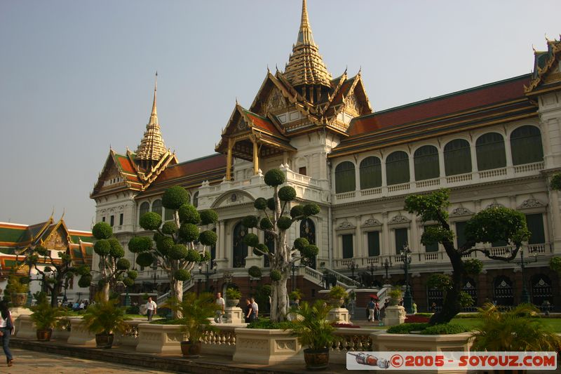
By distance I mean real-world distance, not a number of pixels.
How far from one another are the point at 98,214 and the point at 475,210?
130ft

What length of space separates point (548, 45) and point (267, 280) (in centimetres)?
2059

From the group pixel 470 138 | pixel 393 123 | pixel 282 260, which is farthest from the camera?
pixel 393 123

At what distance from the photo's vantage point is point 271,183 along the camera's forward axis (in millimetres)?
19859

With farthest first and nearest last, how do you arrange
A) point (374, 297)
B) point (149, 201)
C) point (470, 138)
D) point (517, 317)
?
point (149, 201), point (470, 138), point (374, 297), point (517, 317)

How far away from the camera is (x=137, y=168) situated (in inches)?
2238

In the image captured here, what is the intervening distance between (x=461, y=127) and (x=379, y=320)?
14006 mm

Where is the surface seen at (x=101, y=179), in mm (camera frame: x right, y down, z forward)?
(-18783, -809, 57688)

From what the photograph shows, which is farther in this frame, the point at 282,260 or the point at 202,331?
the point at 282,260

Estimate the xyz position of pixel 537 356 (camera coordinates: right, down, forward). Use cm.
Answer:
(429, 282, 920)

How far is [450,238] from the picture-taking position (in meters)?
13.3

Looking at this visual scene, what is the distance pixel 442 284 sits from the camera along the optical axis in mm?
14414

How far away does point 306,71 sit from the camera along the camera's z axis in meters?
44.2

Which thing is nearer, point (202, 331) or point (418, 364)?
point (418, 364)

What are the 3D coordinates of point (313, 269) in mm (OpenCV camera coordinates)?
(2062, 5079, 34062)

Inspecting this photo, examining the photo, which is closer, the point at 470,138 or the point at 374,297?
the point at 374,297

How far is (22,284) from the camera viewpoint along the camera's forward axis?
1369 inches

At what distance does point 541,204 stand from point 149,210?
1364 inches

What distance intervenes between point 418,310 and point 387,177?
8967mm

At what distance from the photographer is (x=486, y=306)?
10977 millimetres

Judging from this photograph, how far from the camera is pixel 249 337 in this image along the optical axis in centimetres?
1301

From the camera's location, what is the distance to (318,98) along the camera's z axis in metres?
43.5

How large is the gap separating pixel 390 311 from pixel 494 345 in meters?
12.3
